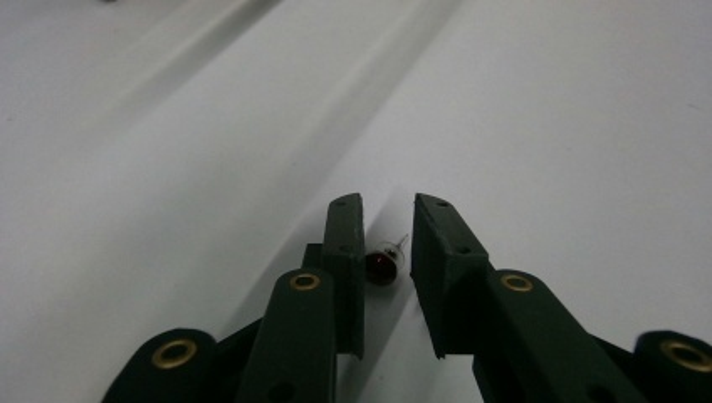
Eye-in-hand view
the tiny red bulb depth (from camera): 0.10 m
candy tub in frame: 0
the spot at pixel (239, 222) camera distance: 0.12 m
